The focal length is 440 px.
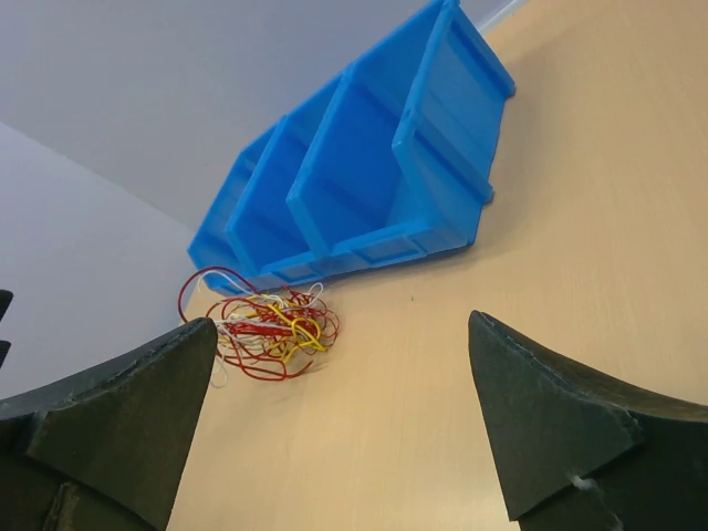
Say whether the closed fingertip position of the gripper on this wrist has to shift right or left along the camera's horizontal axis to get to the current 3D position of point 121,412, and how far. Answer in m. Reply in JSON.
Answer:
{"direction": "left", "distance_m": 0.043}

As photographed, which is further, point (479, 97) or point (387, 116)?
point (387, 116)

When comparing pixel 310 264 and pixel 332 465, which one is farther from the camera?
pixel 310 264

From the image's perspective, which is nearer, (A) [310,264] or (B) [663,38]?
(B) [663,38]

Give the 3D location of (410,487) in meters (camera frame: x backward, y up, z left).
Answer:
(-0.298, -0.150, -0.038)

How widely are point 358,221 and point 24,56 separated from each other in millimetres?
721

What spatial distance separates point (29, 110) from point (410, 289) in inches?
34.91

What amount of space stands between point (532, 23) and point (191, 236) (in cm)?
81.4

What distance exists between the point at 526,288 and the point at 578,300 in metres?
0.040

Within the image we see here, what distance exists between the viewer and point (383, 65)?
1.656 feet

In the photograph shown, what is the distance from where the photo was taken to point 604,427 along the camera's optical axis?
6.7cm

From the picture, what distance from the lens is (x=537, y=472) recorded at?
0.093m

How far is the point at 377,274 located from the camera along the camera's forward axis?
1.494 ft

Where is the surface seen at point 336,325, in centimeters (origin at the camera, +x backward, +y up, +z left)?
(-46.3, -6.0, 2.0)

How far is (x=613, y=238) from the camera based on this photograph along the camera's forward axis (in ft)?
0.921

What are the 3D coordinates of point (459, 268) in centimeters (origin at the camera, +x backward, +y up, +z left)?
(-37.1, 0.0, -8.8)

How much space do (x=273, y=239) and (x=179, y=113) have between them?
16.24 inches

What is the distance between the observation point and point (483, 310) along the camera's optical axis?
1.079 feet

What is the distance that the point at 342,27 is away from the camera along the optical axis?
614 millimetres

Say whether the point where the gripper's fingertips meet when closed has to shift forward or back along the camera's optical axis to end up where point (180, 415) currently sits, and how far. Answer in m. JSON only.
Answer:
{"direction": "back", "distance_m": 0.031}

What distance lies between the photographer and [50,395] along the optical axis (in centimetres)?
8.2

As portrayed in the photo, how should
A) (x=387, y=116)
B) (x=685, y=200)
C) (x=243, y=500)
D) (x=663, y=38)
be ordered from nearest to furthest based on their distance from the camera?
(x=685, y=200) < (x=663, y=38) < (x=243, y=500) < (x=387, y=116)

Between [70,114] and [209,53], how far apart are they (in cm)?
36.3

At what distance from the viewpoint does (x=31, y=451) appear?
6.5cm

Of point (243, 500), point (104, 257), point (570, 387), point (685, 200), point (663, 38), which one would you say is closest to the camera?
point (570, 387)

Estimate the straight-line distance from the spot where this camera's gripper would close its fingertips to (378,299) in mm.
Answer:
285

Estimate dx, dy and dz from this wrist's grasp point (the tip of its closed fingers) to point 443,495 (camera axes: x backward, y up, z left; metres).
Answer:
(-0.128, -0.125, -0.061)
